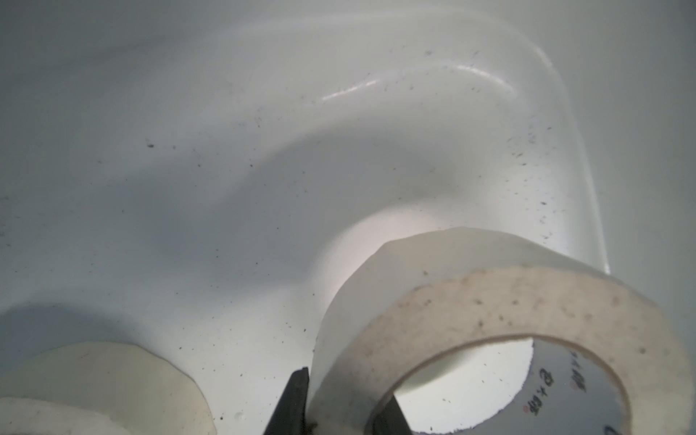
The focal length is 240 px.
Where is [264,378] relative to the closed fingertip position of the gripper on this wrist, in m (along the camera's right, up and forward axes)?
(-0.048, -0.034, 0.049)

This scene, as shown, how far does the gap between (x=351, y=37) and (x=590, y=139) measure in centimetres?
12.8

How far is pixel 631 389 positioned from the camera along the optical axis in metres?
0.069

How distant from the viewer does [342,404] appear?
6.7 cm

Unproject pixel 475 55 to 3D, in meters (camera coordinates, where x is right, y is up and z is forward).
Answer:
(0.059, 0.072, 0.110)

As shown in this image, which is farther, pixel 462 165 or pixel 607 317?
pixel 462 165

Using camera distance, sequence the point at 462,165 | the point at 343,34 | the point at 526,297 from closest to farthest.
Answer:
the point at 526,297 < the point at 343,34 < the point at 462,165

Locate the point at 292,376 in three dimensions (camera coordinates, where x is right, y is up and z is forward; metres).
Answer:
(-0.019, -0.049, 0.086)

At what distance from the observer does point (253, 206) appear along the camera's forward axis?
0.398 ft

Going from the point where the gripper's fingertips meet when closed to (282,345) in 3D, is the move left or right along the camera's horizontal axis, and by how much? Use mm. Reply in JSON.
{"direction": "left", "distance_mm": 36}

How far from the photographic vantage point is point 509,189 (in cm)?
12.7

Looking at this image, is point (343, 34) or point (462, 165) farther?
point (462, 165)

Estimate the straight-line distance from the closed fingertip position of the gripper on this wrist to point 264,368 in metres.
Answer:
0.072

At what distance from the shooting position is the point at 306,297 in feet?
0.442

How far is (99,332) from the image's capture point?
0.428 feet

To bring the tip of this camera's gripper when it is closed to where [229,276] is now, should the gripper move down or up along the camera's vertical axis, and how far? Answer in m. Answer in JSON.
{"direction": "up", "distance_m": 0.026}

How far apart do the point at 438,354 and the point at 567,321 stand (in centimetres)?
3.4

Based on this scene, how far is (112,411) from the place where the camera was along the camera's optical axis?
0.109 meters

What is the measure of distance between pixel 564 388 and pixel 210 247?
0.540 feet

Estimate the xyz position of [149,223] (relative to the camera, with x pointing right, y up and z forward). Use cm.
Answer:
(-9.6, 0.2, 12.0)

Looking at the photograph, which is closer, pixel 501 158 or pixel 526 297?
pixel 526 297

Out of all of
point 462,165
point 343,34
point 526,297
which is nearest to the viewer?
point 526,297

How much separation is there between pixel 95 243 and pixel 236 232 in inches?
2.69

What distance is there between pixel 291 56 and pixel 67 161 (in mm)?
107

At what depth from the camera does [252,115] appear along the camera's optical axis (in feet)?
0.362

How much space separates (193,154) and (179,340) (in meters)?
0.096

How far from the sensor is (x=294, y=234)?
4.96 inches
